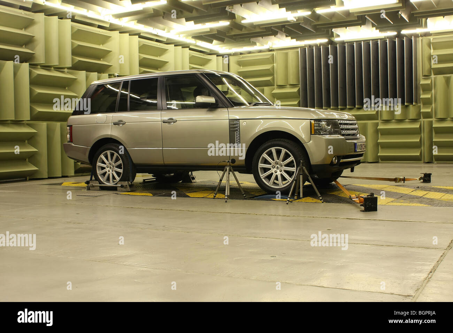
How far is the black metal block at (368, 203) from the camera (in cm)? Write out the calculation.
Edge pixels: (370, 193), (370, 211)
Physical size ≈ 18.5 cm
Size in the image = 211 - 193 = 18 px
Focal length ≈ 460 px
Distance = focal length × physical size / size in the image = 460 × 18.5 / 18 = 472.8 cm
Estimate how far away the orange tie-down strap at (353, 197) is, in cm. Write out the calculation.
Edge pixels: (334, 181), (363, 200)
Physical size ≈ 38.6 cm
Size in the image = √((363 - 334)² + (200 - 181)²) = 35 px
Distance = focal length × physical size / size in the image = 460 × 38.6 / 35 = 507.3 cm
